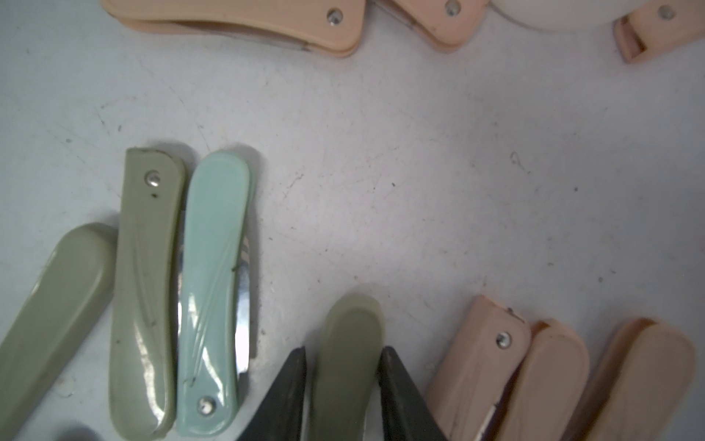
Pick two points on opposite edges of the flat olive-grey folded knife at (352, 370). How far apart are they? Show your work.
True span ~ 2.1 cm
Opposite edges: (315, 364), (375, 374)
Span in pixels = sqrt((375 - 315)**2 + (374 - 364)**2) = 61 px
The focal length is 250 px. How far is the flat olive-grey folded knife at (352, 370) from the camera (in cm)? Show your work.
Depth = focal length * true span / span in pixels = 250 * 2.1 / 61 = 8.6 cm
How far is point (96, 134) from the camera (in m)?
0.098
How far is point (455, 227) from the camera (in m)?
0.097
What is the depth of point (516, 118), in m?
0.098
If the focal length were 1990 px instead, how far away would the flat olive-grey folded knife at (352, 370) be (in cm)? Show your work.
Depth = focal length * true span / span in pixels = 1990 * 2.1 / 61 = 68.5 cm
